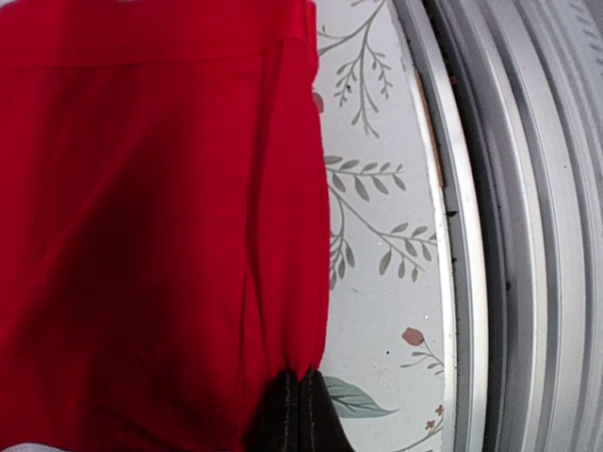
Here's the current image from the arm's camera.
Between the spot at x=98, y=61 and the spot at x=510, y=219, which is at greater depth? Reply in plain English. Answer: I think the spot at x=510, y=219.
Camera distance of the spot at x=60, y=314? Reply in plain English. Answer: About 3.3 inches.
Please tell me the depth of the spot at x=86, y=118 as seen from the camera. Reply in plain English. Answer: Its depth is about 3.6 inches.
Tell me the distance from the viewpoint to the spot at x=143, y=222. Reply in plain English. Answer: Roughly 3.5 inches.
